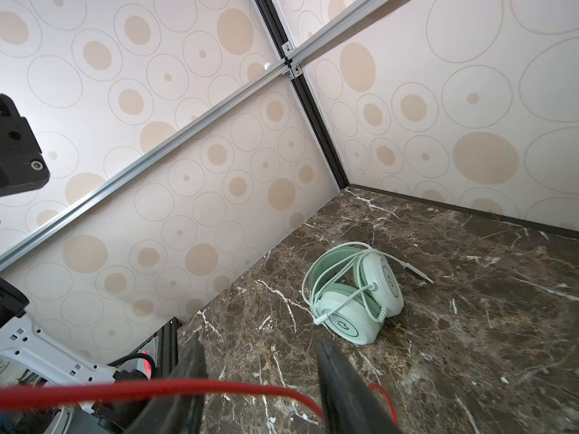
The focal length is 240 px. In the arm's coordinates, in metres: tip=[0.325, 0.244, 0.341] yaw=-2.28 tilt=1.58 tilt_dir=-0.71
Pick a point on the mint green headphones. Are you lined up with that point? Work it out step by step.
Mint green headphones: at (352, 311)
Where the gripper would land if lowered straight down: below the image
Error right in the image ≈ 0.023 m
Error up in the image ≈ 0.205 m
Image right, in the arm's axes = (cos(yaw), sin(yaw)) = (cos(-2.28), sin(-2.28)) = (-0.651, -0.759)
Image up, in the arm's axes = (-sin(yaw), cos(yaw)) = (0.759, -0.651)
Move = error right × image right + error up × image up = 0.023 × (-0.651, -0.759) + 0.205 × (0.759, -0.651) = (0.141, -0.151) m
Goal = tip + move = (0.325, 0.244) + (0.141, -0.151) = (0.466, 0.093) m
Distance to move = √(0.141² + (-0.151)²) = 0.207 m
Lined up (within 0.02 m)? 0.207 ≥ 0.02, so no
